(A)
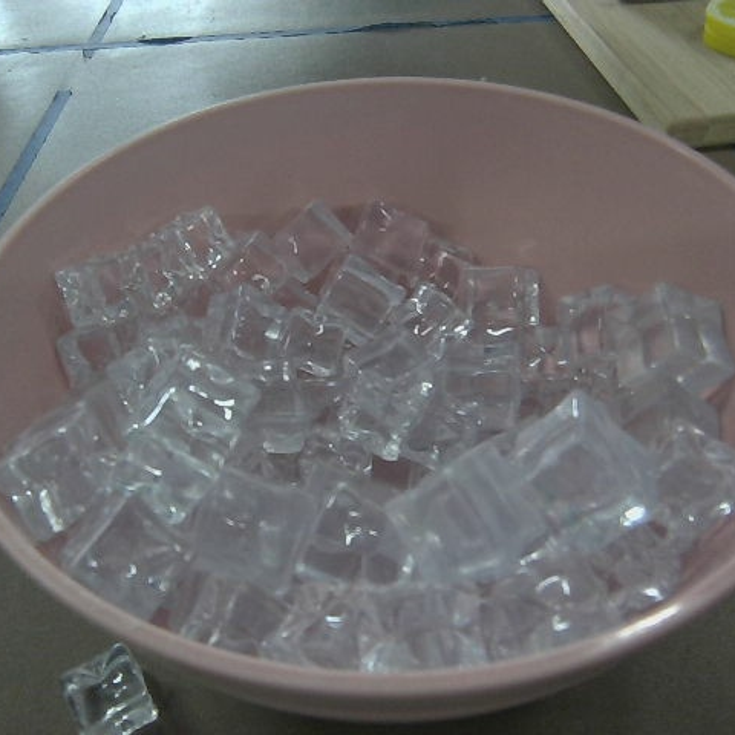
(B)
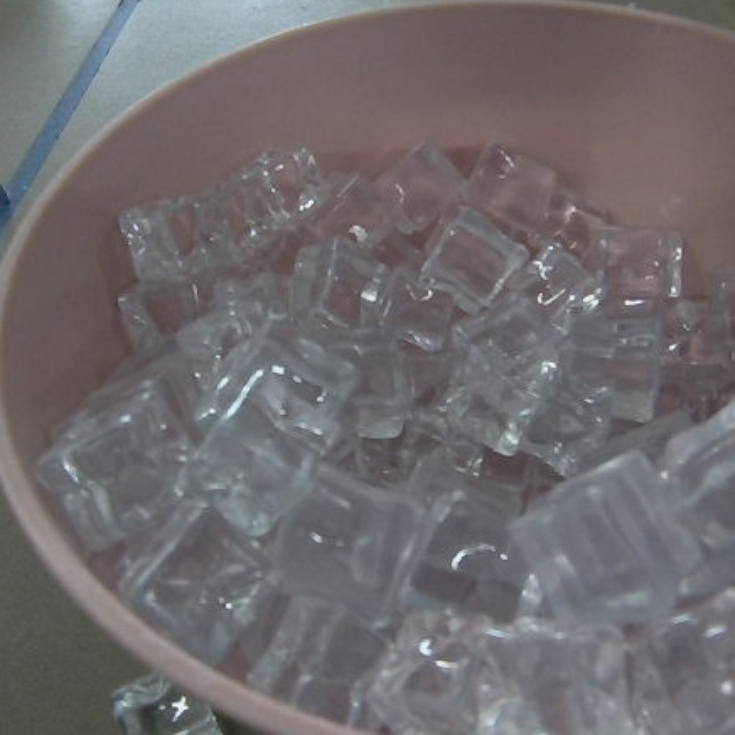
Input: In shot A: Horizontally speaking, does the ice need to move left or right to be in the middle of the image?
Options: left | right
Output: right
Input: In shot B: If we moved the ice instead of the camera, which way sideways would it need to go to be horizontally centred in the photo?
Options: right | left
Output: left
